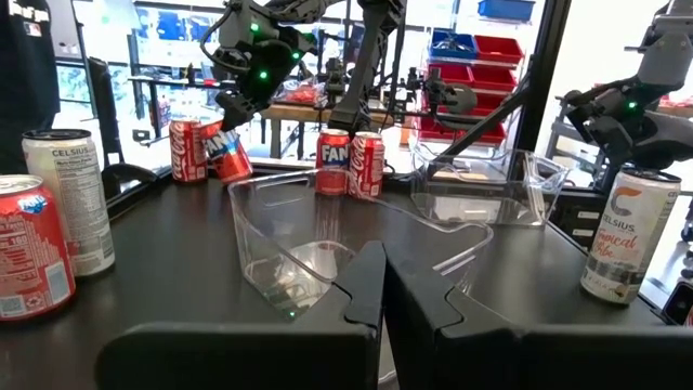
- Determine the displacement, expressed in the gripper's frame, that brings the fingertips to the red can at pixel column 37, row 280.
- 11.4 inches left, then 4.7 inches down, then 6.7 inches forward
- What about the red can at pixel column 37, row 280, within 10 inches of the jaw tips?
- nope
